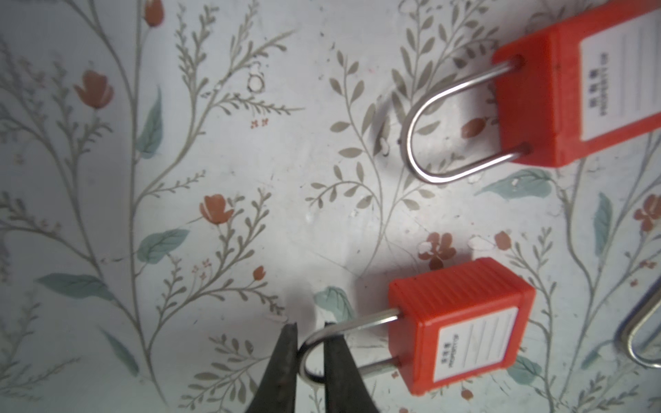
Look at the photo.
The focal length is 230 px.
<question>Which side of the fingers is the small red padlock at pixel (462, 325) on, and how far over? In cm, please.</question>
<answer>right: 5.2</answer>
